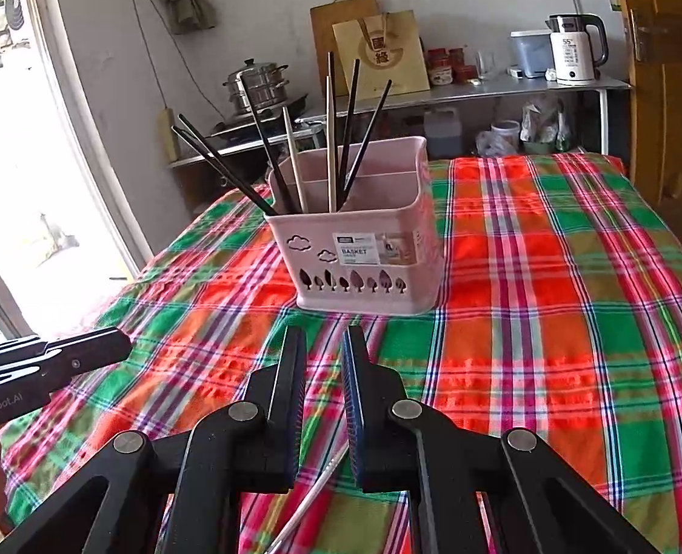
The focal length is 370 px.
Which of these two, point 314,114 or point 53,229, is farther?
point 53,229

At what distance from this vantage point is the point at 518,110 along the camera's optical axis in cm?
136.8

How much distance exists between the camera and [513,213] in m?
0.44

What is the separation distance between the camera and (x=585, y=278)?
0.31 m

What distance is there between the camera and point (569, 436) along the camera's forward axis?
0.20 m

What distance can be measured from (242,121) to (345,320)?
4.106ft

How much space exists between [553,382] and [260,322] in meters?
0.29

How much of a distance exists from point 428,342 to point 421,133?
137.8 cm

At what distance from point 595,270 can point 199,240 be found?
582 millimetres

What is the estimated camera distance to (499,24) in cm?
120.2

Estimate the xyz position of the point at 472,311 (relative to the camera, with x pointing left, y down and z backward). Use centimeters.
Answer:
(-11.9, 3.3, -32.3)

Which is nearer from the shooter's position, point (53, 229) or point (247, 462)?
point (247, 462)

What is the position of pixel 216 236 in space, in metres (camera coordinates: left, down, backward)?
(0.209, -0.066, -0.602)

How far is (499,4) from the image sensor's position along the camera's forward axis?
3.768ft

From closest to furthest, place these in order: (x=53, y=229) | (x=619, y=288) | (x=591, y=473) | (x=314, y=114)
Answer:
(x=591, y=473) → (x=619, y=288) → (x=314, y=114) → (x=53, y=229)

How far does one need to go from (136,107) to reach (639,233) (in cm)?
165.4

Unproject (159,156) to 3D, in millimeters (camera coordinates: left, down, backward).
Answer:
(786, -511, -1418)

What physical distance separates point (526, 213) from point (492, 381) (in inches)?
10.52

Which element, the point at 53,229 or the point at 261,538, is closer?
the point at 261,538

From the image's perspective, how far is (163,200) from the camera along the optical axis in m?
1.48

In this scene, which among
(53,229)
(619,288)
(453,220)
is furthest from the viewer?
(53,229)

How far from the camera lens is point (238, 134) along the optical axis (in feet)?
4.47

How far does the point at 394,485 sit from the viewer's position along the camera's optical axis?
0.234 feet
